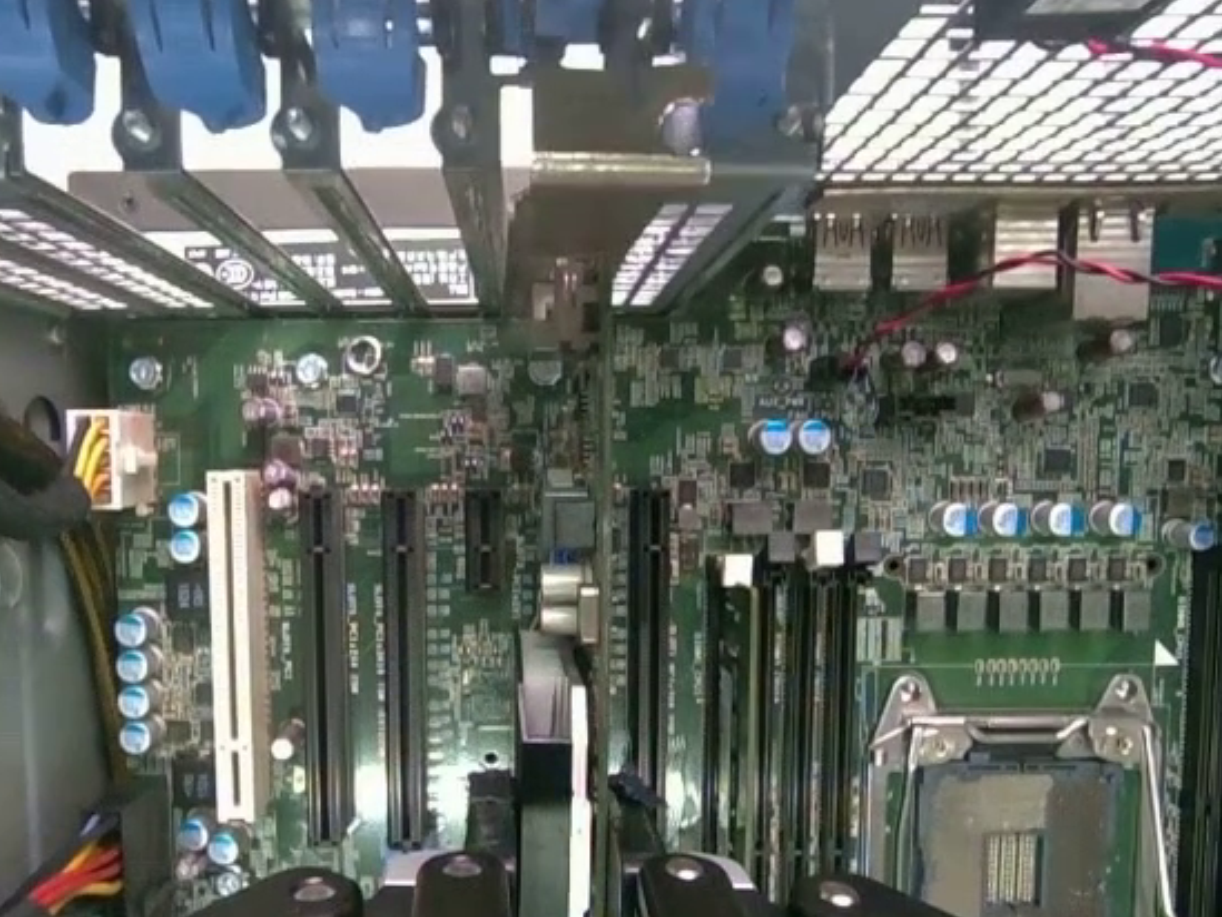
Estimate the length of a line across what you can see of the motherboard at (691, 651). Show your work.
Physical size ~ 27.1 cm
Edges: (128, 686), (1188, 621)
Apparent size = sqrt((1188 - 128)**2 + (686 - 621)**2) = 1062 px
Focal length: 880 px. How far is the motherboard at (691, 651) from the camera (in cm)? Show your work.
Distance from the camera = focal length * physical size / apparent size = 880 * 27.1 / 1062 = 22.5 cm
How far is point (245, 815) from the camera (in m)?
0.21
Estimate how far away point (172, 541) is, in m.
0.22
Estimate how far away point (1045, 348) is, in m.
0.22
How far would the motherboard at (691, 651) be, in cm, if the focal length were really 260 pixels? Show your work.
Distance from the camera = focal length * physical size / apparent size = 260 * 27.1 / 1062 = 6.6 cm
